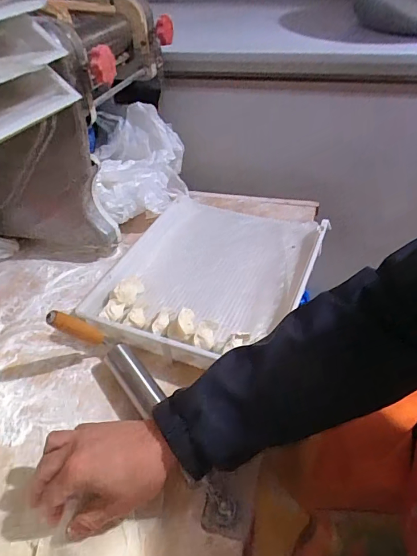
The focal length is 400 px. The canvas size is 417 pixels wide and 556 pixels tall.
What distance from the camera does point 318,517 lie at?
0.499 metres

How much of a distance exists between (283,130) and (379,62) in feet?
0.707

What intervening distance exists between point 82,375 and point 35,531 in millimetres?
191

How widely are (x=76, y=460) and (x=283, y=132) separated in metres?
0.757

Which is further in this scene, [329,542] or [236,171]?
[236,171]

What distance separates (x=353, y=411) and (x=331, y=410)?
0.94 inches

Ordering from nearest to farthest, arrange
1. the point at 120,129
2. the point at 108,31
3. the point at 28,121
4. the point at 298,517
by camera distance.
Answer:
the point at 28,121
the point at 298,517
the point at 108,31
the point at 120,129

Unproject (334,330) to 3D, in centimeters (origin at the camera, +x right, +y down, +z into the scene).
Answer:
(11.7, 4.9, 37.4)

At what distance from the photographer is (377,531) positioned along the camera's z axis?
44.1 centimetres

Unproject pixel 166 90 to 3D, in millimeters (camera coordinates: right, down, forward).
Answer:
(-86, -384, 824)

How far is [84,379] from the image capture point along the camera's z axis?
21.39 inches

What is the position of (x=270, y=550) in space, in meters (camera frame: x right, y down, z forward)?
(0.083, 0.361, 0.534)

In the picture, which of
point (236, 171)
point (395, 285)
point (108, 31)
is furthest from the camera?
point (236, 171)

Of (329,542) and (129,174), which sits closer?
(329,542)

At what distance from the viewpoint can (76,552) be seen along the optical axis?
1.235ft

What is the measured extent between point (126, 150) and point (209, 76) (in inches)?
9.57

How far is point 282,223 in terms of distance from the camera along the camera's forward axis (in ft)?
2.565

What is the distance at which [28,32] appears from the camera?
442 mm

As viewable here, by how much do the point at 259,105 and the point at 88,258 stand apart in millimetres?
528

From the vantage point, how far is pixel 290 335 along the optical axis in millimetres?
386

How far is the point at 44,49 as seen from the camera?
479 mm

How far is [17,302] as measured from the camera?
0.668m

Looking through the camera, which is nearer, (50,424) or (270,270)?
(50,424)
